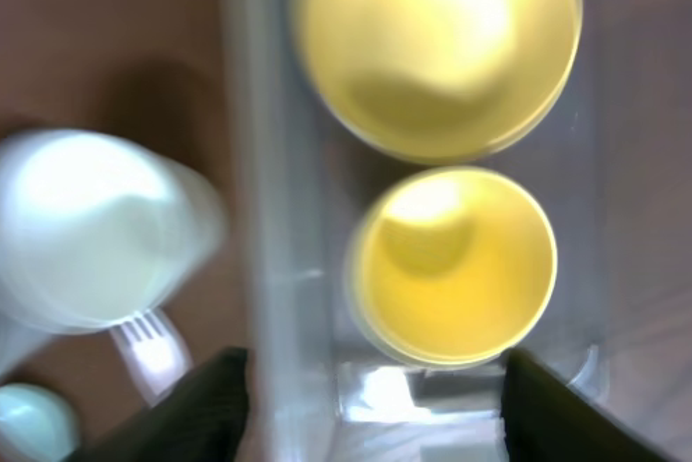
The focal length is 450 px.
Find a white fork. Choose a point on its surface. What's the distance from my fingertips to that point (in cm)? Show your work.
Where the fingertips would meet: pixel (362, 372), depth ≈ 9.5 cm
White fork: pixel (148, 341), depth ≈ 26.6 cm
Forward = object depth - fingertip depth = 26.6 - 9.5 = 17.1 cm
Right of the fingertips ≈ -12.8 cm
Down from the fingertips ≈ 4.3 cm
Distance = sqrt(forward^2 + right^2 + down^2) = sqrt(17.1^2 + (-12.8)^2 + 4.3^2) = 21.8 cm
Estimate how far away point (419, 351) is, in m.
0.188
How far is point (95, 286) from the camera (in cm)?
18.8
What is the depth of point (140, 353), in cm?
26.7
